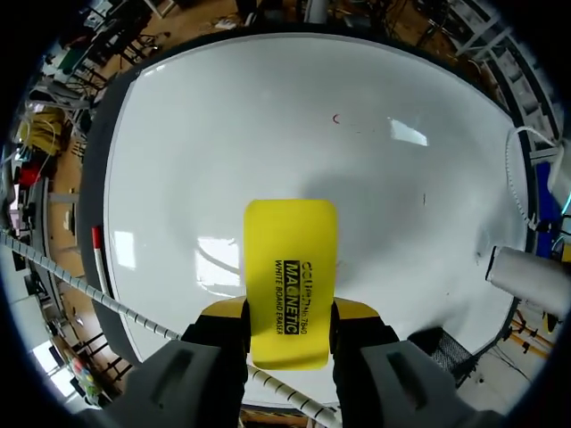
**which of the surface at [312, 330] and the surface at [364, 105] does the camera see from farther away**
The surface at [364, 105].

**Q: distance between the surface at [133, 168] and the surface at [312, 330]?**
Approximately 28.0 cm.

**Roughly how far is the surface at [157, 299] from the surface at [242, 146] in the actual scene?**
Approximately 22.5 cm.

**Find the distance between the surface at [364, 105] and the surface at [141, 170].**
Approximately 28.8 cm.

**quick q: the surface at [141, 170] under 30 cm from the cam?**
Yes.

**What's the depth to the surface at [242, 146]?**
Approximately 18.0 cm.

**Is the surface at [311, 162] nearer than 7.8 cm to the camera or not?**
No.

